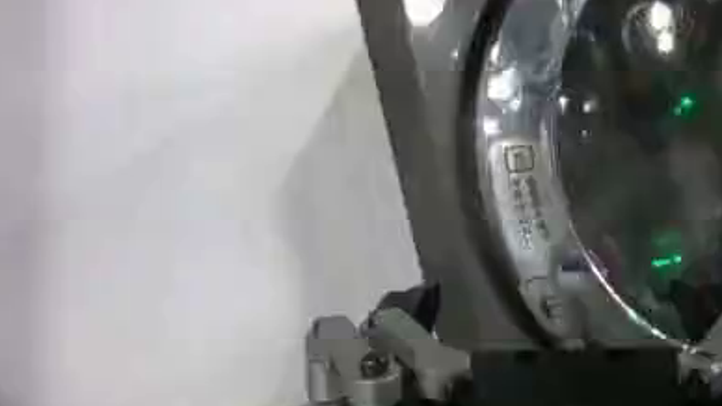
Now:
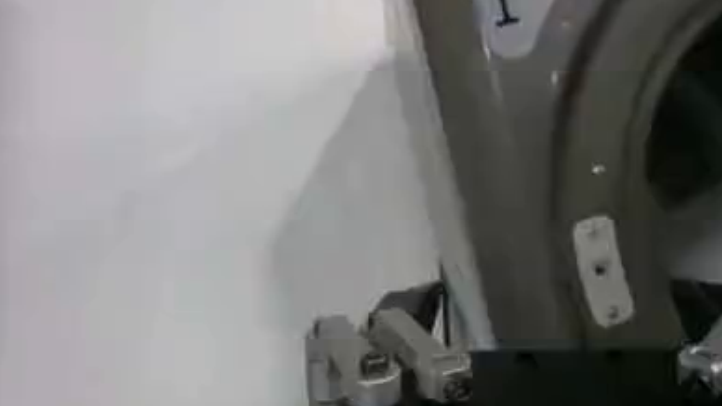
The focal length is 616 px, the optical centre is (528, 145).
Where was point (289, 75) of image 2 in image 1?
[295, 34]
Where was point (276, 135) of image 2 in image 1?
[284, 88]
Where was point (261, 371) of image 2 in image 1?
[274, 296]
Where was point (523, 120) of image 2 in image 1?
[435, 70]
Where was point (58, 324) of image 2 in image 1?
[103, 251]
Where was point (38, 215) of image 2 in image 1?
[82, 157]
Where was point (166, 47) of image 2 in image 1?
[186, 9]
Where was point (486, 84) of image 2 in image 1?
[404, 41]
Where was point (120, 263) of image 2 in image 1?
[152, 200]
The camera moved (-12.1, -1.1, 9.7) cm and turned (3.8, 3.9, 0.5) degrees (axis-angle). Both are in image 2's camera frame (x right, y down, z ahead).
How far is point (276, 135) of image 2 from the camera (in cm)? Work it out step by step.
Same point in image 1: (284, 88)
Lens distortion: small
Corrected for the turn = (284, 88) rotated by (-3.8, -3.9, -0.5) degrees = (235, 130)
Parallax in x = 235 - 276 = -41 px
Pixels from centre = 235 - 528 = -293 px
Depth = (focal length * move right - pixels from centre * move ahead) / parallax = (616 * (-12.1) - (-293) * 9.7) / (-41) = (-7453.6 - (-2842.1)) / (-41) = -4611.5 / (-41) = 112.5 cm
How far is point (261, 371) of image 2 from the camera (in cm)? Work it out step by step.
Same point in image 1: (274, 296)
Lens distortion: small
Corrected for the turn = (274, 296) rotated by (-3.8, -3.9, -0.5) degrees = (220, 348)
Parallax in x = 220 - 261 = -41 px
Pixels from centre = 220 - 528 = -308 px
Depth = (focal length * move right - pixels from centre * move ahead) / parallax = (616 * (-12.1) - (-308) * 9.7) / (-41) = (-7453.6 - (-2987.6)) / (-41) = -4466 / (-41) = 108.9 cm
